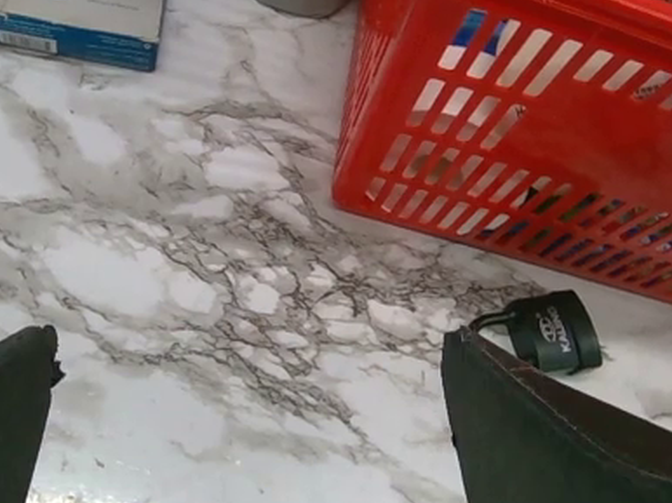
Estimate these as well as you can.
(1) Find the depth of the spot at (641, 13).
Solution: 27.8cm, roughly.
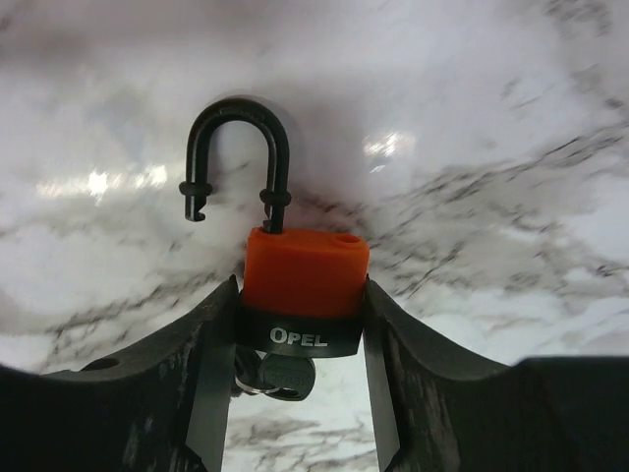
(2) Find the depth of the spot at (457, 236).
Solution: 15.5cm, roughly.
